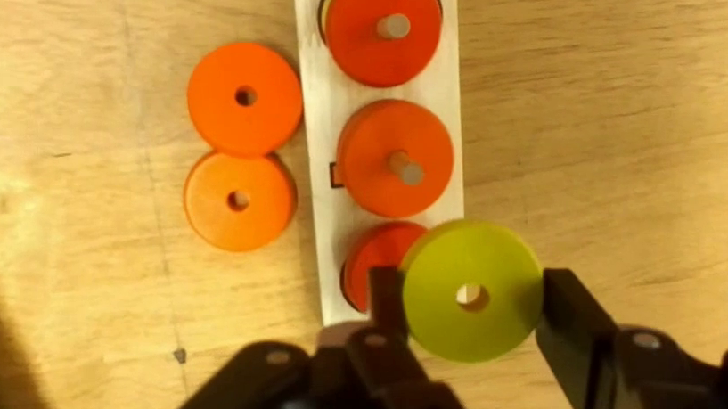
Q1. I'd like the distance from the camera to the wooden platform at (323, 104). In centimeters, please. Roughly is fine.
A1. It's about 22 centimeters away.

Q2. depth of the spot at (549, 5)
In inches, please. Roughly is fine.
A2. Estimated at 9 inches.

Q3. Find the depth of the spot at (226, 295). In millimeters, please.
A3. Estimated at 240 millimeters.

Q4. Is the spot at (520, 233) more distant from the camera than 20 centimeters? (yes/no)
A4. yes

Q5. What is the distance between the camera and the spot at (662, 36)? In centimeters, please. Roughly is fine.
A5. Estimated at 25 centimeters.

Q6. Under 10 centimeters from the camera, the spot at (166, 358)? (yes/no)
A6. no

